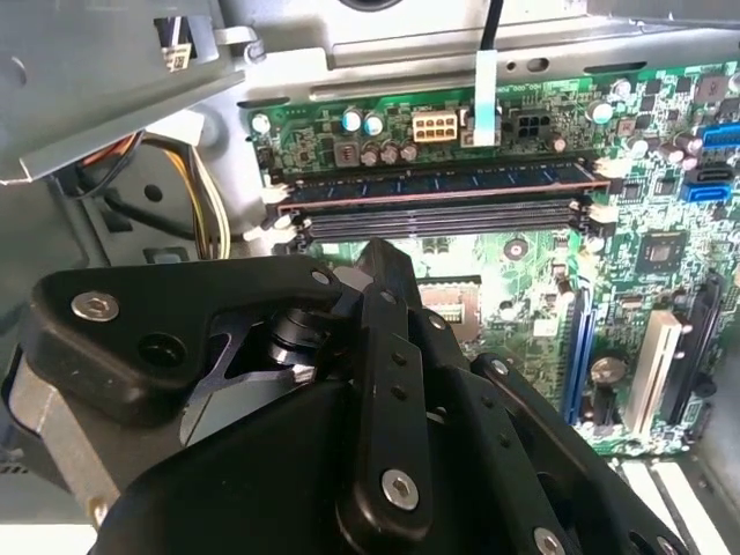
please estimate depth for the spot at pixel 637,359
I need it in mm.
266mm
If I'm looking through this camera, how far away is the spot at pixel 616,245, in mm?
231mm
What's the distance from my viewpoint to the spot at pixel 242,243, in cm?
25.6cm
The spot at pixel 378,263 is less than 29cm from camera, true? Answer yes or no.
yes
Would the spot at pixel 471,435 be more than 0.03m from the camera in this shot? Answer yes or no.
yes
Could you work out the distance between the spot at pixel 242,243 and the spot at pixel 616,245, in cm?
19.9cm
